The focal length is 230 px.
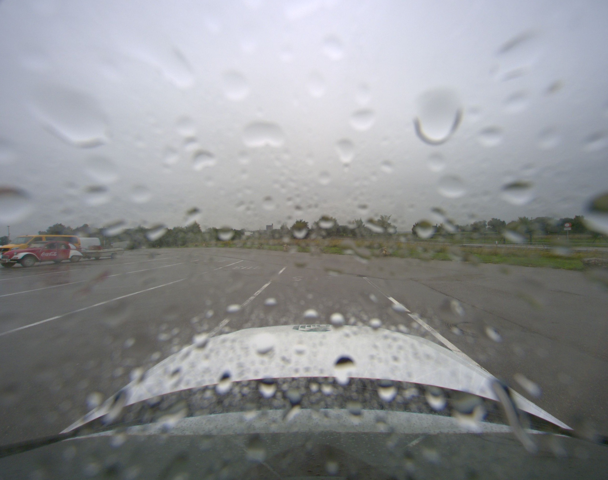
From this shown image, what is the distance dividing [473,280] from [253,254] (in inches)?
690

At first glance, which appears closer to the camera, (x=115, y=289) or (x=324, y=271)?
(x=115, y=289)

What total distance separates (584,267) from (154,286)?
49.5 feet

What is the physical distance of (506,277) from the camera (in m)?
7.69

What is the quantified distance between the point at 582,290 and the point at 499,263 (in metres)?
5.45

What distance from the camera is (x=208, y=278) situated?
368 inches

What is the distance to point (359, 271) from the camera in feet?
33.6

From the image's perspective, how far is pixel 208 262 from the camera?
1525cm

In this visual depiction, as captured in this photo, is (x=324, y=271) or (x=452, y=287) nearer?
(x=452, y=287)

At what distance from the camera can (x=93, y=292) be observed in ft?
22.2

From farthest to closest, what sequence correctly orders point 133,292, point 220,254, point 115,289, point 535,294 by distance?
point 220,254, point 115,289, point 133,292, point 535,294

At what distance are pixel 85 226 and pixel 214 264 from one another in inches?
1862

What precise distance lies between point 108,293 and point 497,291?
10.9 m

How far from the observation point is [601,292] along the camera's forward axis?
18.0 ft

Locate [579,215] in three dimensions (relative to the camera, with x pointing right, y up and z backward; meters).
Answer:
(93.48, 7.89, -78.52)

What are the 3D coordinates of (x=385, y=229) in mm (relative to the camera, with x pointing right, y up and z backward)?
(22386, 2605, -65905)

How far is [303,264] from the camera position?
13578mm

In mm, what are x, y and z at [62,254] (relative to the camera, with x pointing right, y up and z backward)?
(-16120, -1030, -14898)

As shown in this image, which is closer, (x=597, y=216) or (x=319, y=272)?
(x=319, y=272)

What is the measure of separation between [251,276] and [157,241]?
7240 cm

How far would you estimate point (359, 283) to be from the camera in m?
7.62

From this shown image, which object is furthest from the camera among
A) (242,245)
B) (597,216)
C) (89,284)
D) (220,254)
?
(597,216)

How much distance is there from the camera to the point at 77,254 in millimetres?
15731
